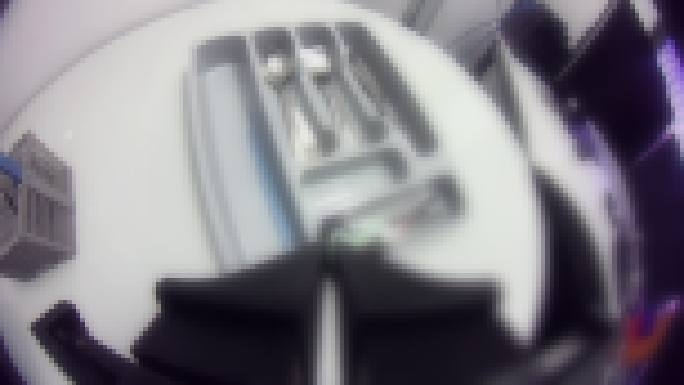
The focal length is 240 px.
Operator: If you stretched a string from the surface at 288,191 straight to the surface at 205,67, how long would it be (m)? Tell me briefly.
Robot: approx 0.242 m
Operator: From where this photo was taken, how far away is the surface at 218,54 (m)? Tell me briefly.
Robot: Roughly 0.303 m.
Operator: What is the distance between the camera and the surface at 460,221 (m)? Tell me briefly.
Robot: 0.267 m.
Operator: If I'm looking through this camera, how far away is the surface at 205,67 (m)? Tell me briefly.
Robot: Maybe 0.305 m.
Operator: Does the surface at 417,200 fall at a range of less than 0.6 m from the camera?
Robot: yes
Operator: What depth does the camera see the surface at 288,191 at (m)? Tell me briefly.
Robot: It's 0.245 m away.
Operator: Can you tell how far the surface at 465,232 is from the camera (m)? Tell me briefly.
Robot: The camera is 0.299 m from the surface at 465,232.
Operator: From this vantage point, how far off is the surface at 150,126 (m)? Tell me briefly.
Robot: Around 0.269 m.
